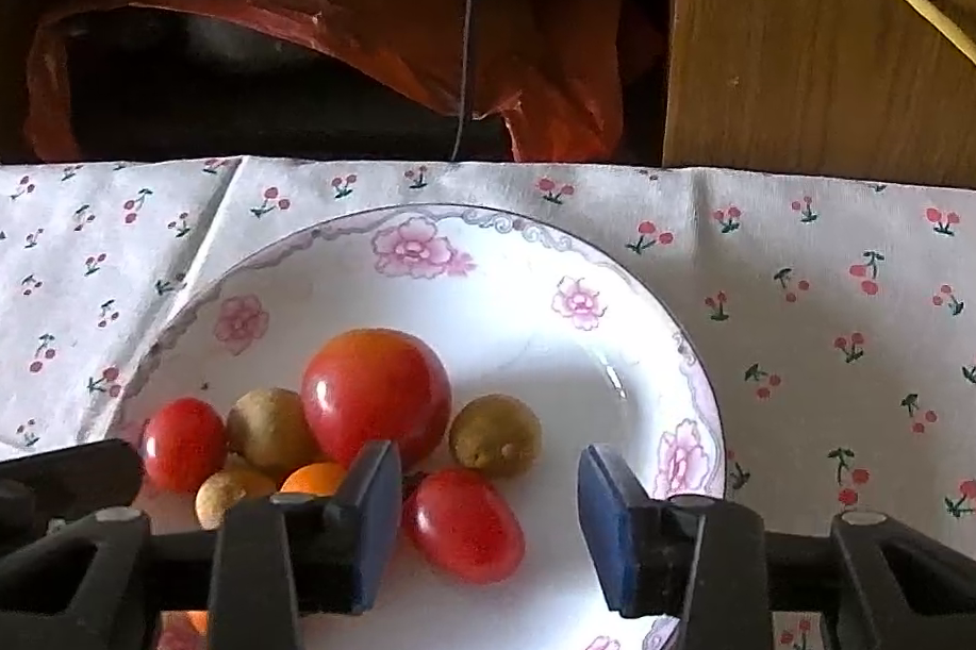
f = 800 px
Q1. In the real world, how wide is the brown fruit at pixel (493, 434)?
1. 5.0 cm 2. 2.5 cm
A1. 2

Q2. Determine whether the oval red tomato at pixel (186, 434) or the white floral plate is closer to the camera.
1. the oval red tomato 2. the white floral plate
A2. 1

